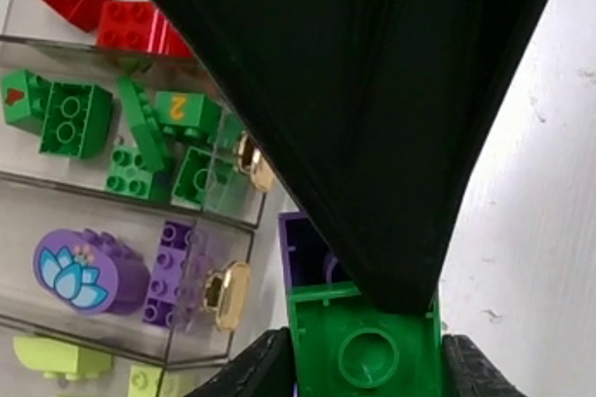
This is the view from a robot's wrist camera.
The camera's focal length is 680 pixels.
1. Which would you need a bigger bag to carry, the green brick at pixel (25, 92) or the purple lego at pixel (101, 277)?
A: the green brick
B: the purple lego
B
2. If I flick the purple lego at pixel (101, 277) sideways toward whichever left-or-right border of the image is farthest, does it go left or right?
A: left
B: right
B
3. Photographed from the same distance, which would take up fewer pixels in the image, the green brick at pixel (25, 92) or the purple lego at pixel (101, 277)?
A: the purple lego
B: the green brick
B
